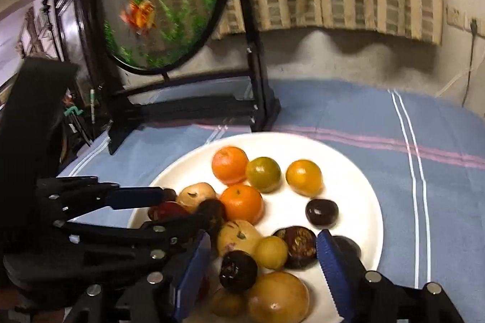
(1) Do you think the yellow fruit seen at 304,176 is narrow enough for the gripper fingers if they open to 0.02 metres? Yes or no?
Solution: no
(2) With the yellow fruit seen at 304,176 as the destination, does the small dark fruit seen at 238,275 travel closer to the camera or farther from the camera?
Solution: farther
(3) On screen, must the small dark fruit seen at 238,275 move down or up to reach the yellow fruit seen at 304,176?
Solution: up
